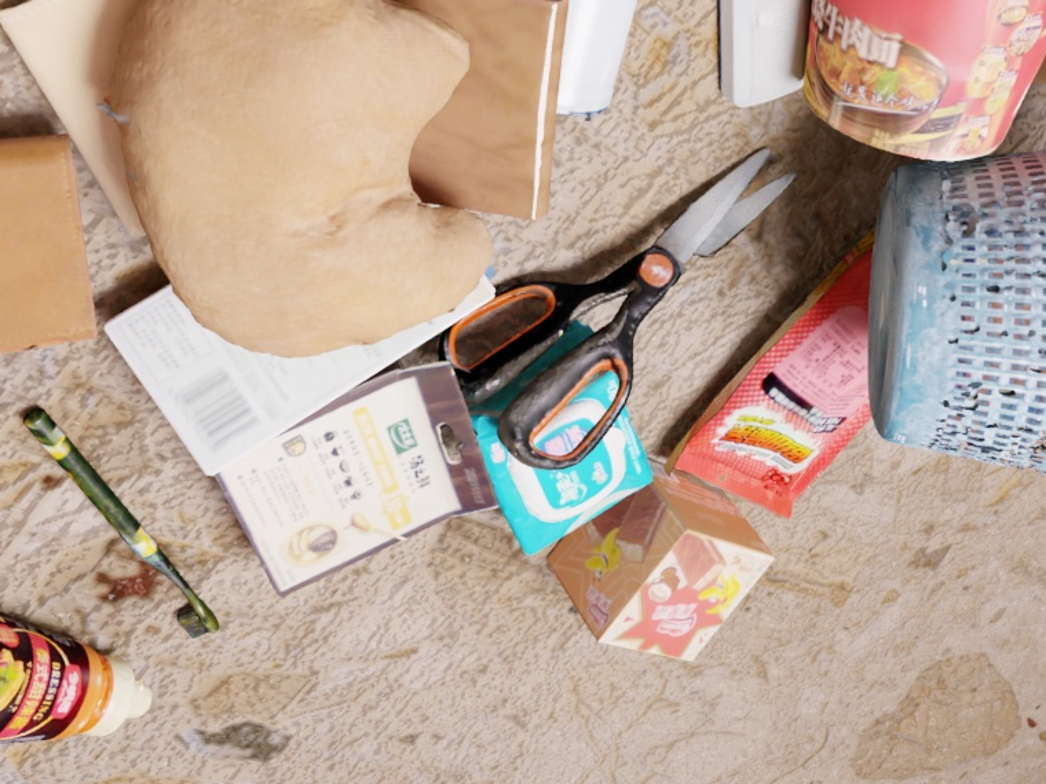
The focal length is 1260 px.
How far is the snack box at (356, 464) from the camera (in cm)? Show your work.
Opposite edges: (239, 524), (472, 427)
Physical size parallel to the image plane ~ 13.2 cm
Size in pixels = sqrt((472 - 239)**2 + (524 - 427)**2) = 252 px
Distance = focal length * physical size / size in pixels = 1260 * 13.2 / 252 = 66.0 cm
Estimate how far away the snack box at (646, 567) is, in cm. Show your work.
Opposite edges: (588, 629), (740, 513)
Physical size parallel to the image plane ~ 12.3 cm
Size in pixels = sqrt((740 - 588)**2 + (629 - 513)**2) = 191 px
Distance = focal length * physical size / size in pixels = 1260 * 12.3 / 191 = 81.1 cm
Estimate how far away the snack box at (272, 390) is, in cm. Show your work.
Opposite edges: (193, 459), (490, 273)
Physical size parallel to the image plane ~ 16.3 cm
Size in pixels = sqrt((490 - 193)**2 + (459 - 273)**2) = 350 px
Distance = focal length * physical size / size in pixels = 1260 * 16.3 / 350 = 58.7 cm
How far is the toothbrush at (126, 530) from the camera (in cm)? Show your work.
Opposite edges: (26, 409), (207, 632)
Physical size parallel to the image plane ~ 14.6 cm
Size in pixels = sqrt((207 - 26)**2 + (632 - 409)**2) = 287 px
Distance = focal length * physical size / size in pixels = 1260 * 14.6 / 287 = 64.1 cm
